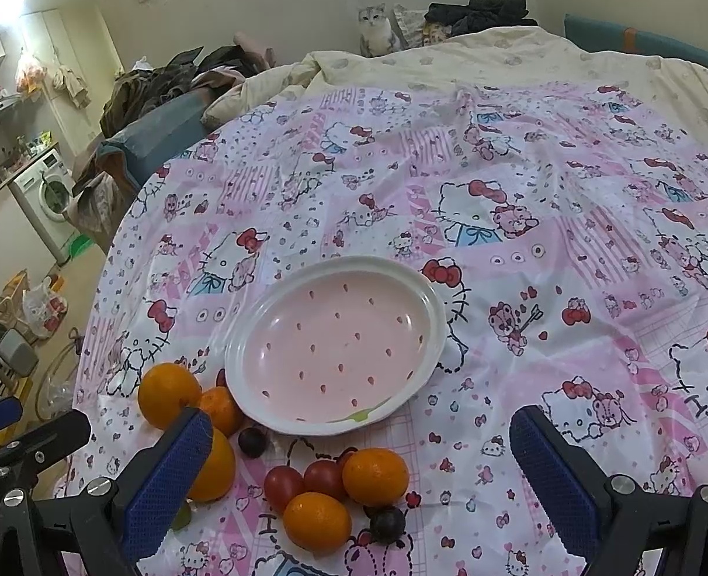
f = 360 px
For this image, is the camera closer to the point at x=178, y=254 or not, when compared with the point at x=435, y=516? Write 1 for yes and 0 for no. Answer: 0
Let me know the depth of the point at x=201, y=134. Answer in inches. Answer: About 32.1 in.
What distance is there between the point at x=435, y=516 and the point at x=115, y=86 in inches? Answer: About 48.0 in.
